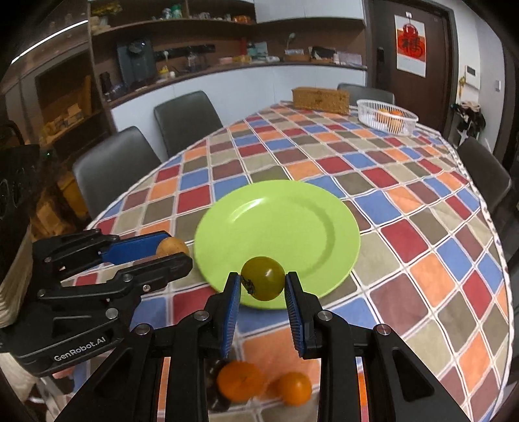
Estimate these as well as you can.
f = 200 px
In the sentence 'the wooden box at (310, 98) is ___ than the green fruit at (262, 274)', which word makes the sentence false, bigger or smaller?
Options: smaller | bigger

smaller

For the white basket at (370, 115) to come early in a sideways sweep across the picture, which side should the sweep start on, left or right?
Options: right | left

right

